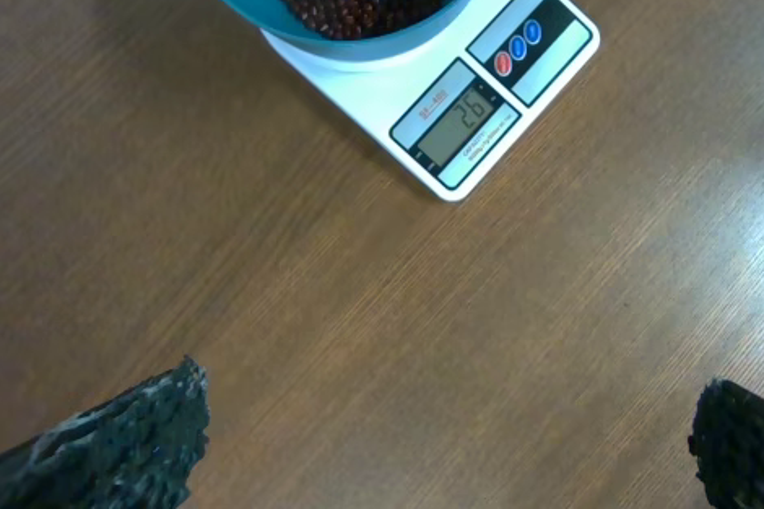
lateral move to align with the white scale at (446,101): left by 8 millimetres
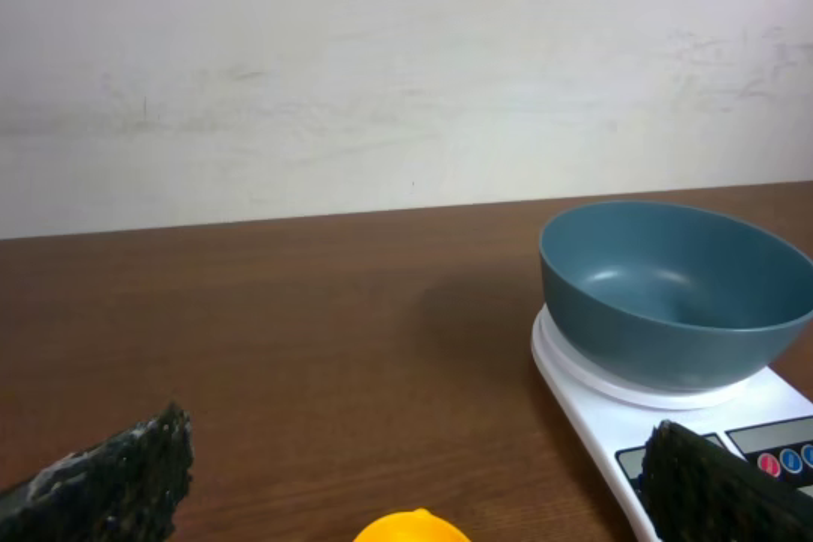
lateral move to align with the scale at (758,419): right by 205 millimetres
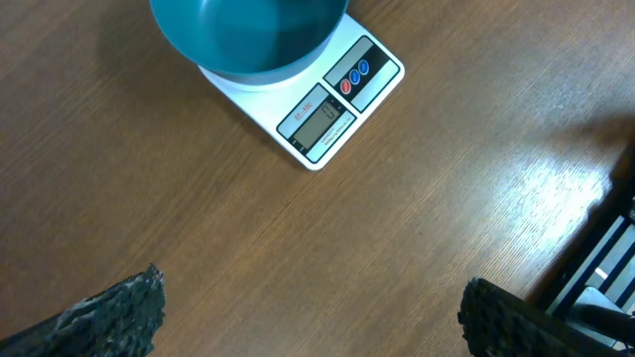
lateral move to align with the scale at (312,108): left by 6 millimetres
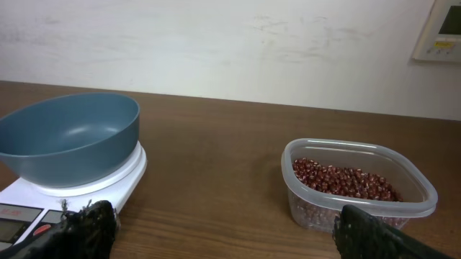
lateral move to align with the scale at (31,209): left by 230 millimetres
